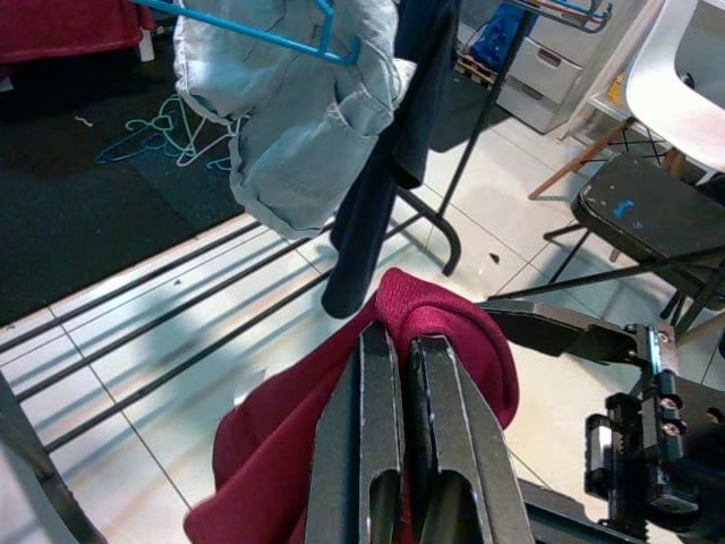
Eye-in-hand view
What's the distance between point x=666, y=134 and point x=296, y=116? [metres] 1.034 metres
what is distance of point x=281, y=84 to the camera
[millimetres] 496 millimetres
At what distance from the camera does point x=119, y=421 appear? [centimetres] 84.2 centimetres
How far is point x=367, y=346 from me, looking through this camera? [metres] 0.087 metres
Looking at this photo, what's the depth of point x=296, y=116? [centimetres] 50.7 centimetres
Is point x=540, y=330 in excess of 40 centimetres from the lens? no
